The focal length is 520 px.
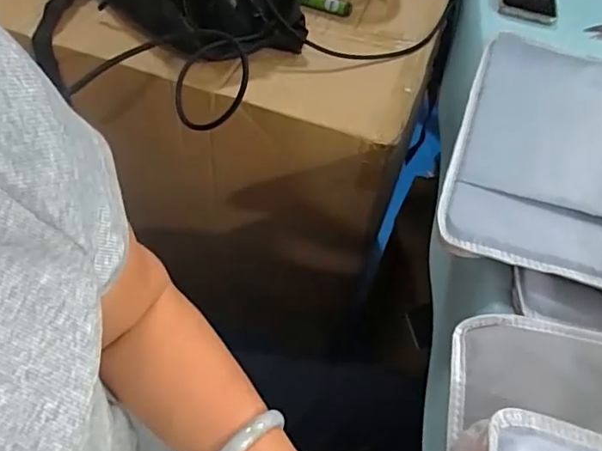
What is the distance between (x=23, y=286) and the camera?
0.218 metres

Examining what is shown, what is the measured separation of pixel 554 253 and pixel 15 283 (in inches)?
15.33

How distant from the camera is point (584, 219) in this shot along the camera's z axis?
44.8 cm

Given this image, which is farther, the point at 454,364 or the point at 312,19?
the point at 312,19

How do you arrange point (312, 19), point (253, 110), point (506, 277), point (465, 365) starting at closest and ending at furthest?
point (465, 365) < point (506, 277) < point (253, 110) < point (312, 19)

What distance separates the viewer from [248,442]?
348 millimetres

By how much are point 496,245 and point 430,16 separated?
392mm

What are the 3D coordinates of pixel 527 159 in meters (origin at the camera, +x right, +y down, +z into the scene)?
(0.218, -0.064, 0.490)

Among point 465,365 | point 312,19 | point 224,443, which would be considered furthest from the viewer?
point 312,19

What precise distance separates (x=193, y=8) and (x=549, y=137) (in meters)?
0.424

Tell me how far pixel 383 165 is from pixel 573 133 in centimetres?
20.1

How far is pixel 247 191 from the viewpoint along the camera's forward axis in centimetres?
68.7

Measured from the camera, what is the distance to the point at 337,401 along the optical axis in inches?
22.62

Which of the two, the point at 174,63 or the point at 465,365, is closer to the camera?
the point at 465,365

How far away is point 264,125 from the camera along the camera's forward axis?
601 millimetres

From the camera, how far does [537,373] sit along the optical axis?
0.378 meters

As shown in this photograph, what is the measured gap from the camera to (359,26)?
0.699 metres

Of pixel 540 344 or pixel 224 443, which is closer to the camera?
pixel 224 443

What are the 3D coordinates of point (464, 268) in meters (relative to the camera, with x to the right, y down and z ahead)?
(0.150, 0.039, 0.471)

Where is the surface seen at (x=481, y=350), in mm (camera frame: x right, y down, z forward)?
(136, 93, 390)

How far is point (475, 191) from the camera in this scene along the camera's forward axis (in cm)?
46.9

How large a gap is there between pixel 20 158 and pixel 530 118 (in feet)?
1.546

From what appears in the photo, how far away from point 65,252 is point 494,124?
0.430 metres
